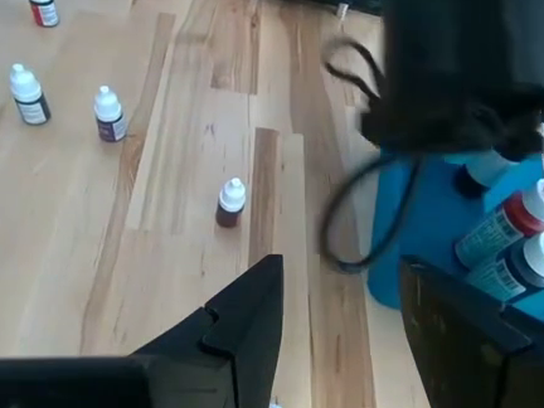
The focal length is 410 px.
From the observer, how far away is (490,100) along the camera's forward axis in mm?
138

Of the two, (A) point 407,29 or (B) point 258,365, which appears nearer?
(B) point 258,365

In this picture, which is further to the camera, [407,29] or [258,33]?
[258,33]

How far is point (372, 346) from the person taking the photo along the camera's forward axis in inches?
11.05

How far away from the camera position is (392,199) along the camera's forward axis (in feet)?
1.152

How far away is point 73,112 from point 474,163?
0.342 meters

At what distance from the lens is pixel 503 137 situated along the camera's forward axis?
15.5cm

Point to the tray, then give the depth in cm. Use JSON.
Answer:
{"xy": [436, 214], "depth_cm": 35.2}

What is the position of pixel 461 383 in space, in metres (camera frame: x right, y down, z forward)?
(0.033, 0.032, 0.069)

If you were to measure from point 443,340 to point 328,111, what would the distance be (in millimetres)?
339

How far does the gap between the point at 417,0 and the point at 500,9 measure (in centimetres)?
2.8

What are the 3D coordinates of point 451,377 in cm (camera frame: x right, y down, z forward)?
(3.3, 3.2, 7.3)

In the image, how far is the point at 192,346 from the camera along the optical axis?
0.062 metres

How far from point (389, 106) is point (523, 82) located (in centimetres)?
4.5

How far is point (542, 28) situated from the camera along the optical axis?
12.4 centimetres

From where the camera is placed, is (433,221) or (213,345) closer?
(213,345)

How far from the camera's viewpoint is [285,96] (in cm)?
39.3

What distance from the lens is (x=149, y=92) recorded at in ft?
1.185
